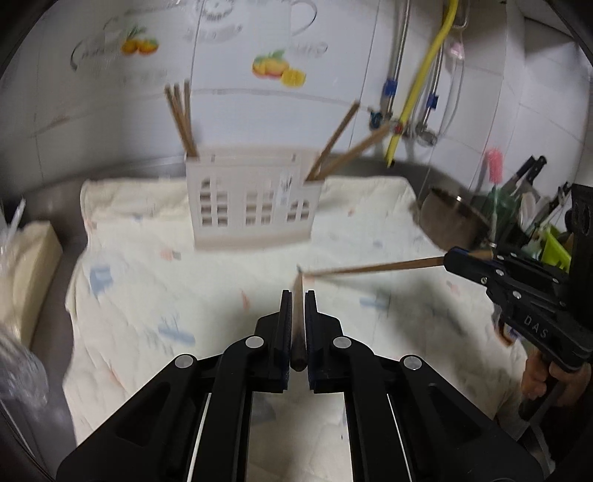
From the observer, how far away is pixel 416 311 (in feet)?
0.947

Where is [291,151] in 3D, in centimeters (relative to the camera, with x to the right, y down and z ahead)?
(-1.2, -13.4, 33.0)

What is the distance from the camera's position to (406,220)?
1.667 ft

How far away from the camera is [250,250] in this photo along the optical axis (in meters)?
0.342

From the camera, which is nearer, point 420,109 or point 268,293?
point 268,293

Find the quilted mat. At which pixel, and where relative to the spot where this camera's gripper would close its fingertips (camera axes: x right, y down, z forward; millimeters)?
(148, 297), offset (-189, 38, 106)

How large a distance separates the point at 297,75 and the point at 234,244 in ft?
1.022

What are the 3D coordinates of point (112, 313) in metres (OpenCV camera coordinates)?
(-0.230, 0.091, 0.200)

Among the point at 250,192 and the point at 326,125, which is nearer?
the point at 250,192

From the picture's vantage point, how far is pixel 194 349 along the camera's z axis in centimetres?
20.3

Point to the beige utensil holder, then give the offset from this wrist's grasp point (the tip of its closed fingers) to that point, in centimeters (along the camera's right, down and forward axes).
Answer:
[252,208], offset (-6.2, -7.7, 17.1)

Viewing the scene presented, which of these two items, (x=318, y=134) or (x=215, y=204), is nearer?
(x=215, y=204)

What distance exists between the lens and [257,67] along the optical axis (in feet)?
0.966

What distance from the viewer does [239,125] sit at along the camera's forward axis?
0.352m

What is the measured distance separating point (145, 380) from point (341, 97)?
536 mm

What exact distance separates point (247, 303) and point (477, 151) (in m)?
0.657

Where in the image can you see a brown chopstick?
(297, 326)

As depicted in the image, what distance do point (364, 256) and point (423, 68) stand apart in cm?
43.2

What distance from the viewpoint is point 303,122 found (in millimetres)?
394

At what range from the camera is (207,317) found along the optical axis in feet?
0.784
